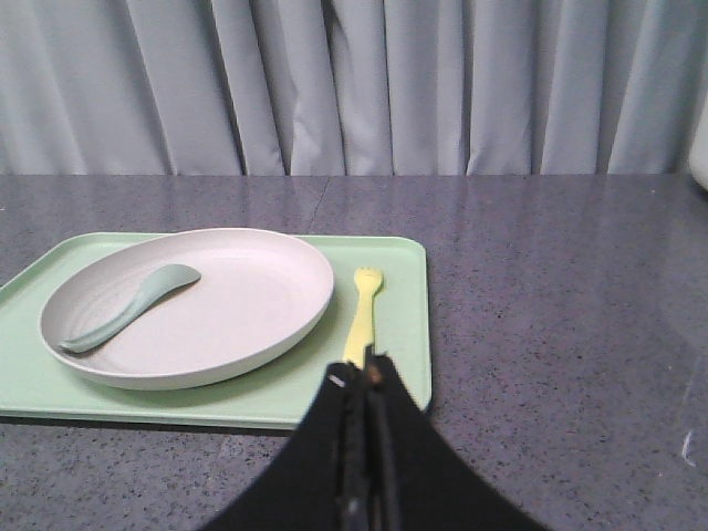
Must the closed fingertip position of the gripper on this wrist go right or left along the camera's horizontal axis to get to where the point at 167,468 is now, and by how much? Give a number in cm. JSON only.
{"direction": "left", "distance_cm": 10.9}

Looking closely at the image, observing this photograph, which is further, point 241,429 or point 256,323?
point 256,323

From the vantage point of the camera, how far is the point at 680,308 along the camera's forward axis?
44.7 centimetres

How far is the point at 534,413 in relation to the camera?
34.7 centimetres

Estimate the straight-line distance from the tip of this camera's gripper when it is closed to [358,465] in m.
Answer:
0.037

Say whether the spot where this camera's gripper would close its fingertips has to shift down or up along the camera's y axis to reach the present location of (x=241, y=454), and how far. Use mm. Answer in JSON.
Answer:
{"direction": "down", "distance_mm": 88}

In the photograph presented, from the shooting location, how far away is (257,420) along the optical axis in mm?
334

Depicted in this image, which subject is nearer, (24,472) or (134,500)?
(134,500)

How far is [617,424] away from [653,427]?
2.0 cm

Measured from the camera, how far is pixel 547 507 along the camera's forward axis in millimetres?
287

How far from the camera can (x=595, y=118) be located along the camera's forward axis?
72.3 cm

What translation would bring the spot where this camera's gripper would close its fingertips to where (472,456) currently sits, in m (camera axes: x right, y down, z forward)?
(0.068, 0.086, 0.201)

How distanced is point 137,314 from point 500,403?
0.952 feet

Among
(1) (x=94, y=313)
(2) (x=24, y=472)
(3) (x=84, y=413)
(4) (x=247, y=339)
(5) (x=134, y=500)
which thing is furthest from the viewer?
(1) (x=94, y=313)

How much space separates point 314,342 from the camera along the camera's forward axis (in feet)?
1.371

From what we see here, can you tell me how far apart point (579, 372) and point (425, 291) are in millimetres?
136

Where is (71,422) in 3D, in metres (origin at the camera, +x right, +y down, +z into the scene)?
(-0.181, 0.110, 0.357)

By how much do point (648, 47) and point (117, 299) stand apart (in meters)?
0.655

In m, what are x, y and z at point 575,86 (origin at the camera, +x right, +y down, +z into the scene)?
(0.288, -0.212, 0.702)

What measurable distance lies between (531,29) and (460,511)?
0.720 meters

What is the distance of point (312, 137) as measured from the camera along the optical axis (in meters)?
0.771

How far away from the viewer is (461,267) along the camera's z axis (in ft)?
1.718

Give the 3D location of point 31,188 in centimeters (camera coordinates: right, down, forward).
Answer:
(-45.0, -9.0, 77.6)

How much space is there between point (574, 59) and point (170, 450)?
636mm

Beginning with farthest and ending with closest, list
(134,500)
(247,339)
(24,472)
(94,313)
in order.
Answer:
(94,313) → (247,339) → (24,472) → (134,500)

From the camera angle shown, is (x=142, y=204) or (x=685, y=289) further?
(x=142, y=204)

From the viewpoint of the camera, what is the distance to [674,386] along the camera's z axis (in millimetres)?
365
